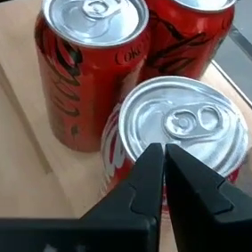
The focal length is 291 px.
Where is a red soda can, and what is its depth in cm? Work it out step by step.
Position in the image: (126, 57)
Opposite edges: (39, 63), (143, 63)
Size in the image = 143 − 39 = 104 px
Physical size ≈ 5.6 cm
Distance = focal length × physical size / size in the image = 291 × 5.6 / 104 = 15.7 cm
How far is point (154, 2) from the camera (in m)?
0.171
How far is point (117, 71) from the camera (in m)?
0.150
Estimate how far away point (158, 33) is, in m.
0.176
